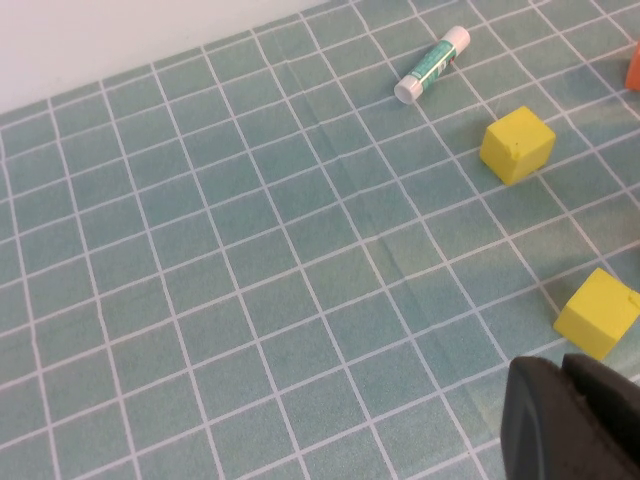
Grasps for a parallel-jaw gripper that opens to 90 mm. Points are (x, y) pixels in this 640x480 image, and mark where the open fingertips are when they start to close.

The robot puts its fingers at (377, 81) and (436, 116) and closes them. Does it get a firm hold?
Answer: Yes

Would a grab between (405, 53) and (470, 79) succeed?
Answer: Yes

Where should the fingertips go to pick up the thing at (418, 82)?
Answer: [[415, 60], [454, 78]]

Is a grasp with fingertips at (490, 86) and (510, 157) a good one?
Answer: No

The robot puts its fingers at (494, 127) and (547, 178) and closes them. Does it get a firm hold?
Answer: Yes

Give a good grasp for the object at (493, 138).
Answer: [[478, 129], [553, 183]]

